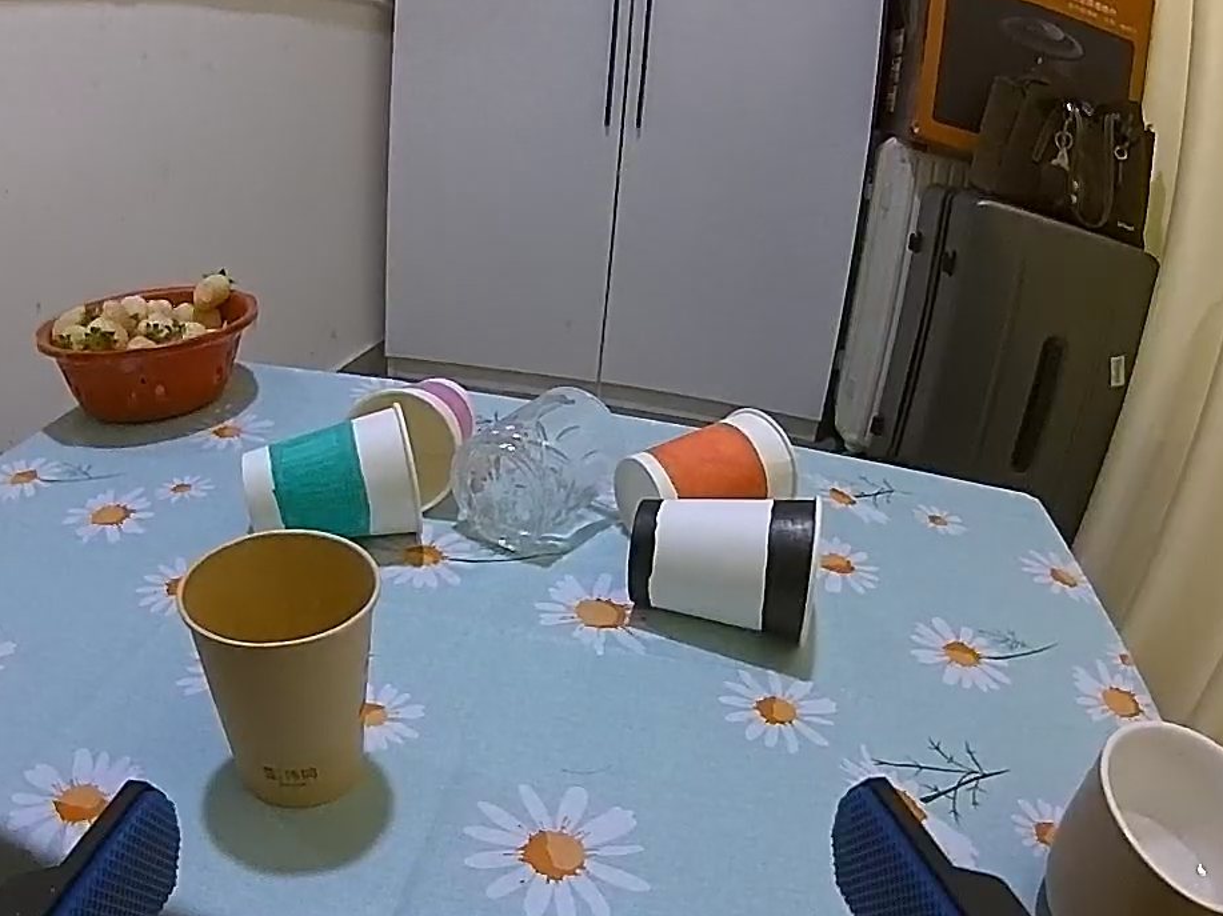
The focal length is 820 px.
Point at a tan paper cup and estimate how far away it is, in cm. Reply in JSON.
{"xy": [282, 671], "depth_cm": 25.1}
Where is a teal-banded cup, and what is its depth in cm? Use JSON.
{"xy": [331, 480], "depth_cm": 42.1}
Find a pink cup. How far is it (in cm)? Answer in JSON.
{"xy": [442, 407], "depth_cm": 47.2}
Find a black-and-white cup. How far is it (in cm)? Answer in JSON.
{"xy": [724, 560], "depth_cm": 37.5}
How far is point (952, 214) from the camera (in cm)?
102.9
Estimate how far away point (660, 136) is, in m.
1.458
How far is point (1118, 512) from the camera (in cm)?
100.1
